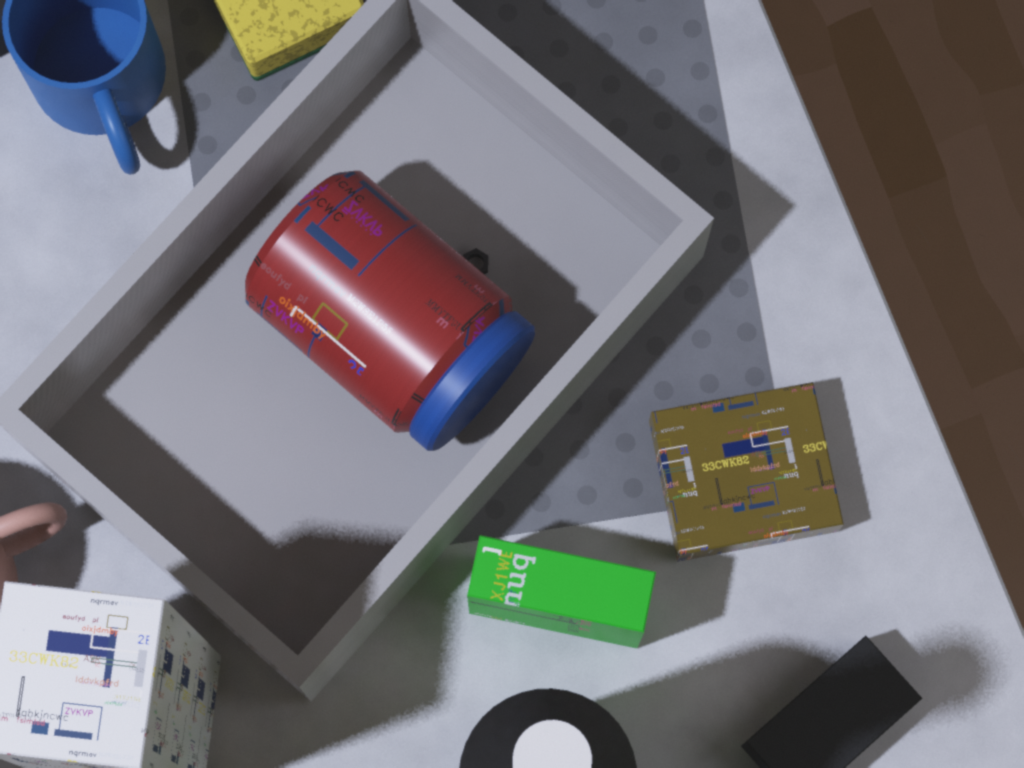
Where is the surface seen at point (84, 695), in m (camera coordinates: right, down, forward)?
(-0.175, 0.128, 1.112)

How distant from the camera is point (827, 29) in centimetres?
205.3

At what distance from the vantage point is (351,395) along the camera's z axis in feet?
4.481

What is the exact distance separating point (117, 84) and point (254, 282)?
0.408 feet

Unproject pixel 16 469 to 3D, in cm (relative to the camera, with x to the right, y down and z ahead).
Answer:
(-24.9, 4.3, 136.2)

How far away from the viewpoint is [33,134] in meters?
1.397

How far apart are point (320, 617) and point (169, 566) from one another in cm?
9.9

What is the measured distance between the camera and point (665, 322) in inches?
54.20

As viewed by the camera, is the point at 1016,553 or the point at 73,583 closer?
the point at 73,583

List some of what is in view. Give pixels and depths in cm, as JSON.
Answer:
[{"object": "jar", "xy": [387, 309], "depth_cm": 128.6}, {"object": "mug", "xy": [88, 55], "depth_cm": 140.2}]

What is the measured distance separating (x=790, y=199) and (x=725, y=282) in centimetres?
5.6

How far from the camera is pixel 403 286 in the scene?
1.289 m

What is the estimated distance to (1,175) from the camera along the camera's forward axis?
1.393 m

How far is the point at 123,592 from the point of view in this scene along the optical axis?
4.427 ft

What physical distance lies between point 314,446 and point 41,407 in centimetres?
13.7

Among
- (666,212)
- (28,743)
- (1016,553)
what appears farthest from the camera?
(1016,553)

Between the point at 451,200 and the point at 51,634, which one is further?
the point at 451,200

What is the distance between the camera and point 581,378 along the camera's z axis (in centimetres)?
132.3
